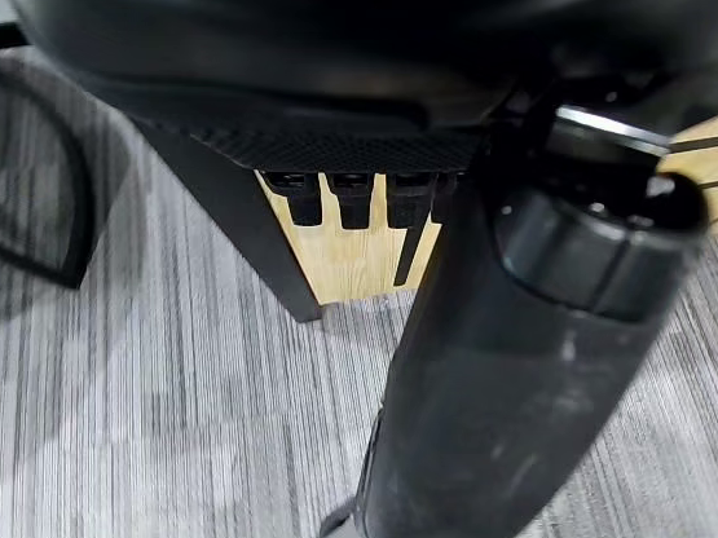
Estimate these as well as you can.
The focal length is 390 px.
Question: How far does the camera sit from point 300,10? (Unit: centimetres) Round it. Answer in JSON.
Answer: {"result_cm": 5}

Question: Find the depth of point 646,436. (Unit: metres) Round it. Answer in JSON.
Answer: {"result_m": 0.55}

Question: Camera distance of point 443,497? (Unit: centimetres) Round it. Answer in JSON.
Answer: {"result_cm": 7}

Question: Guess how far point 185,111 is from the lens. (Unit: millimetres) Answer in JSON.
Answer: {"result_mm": 63}

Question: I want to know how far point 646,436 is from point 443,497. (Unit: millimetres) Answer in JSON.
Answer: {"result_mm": 662}

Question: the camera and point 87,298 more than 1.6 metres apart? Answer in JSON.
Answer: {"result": false}

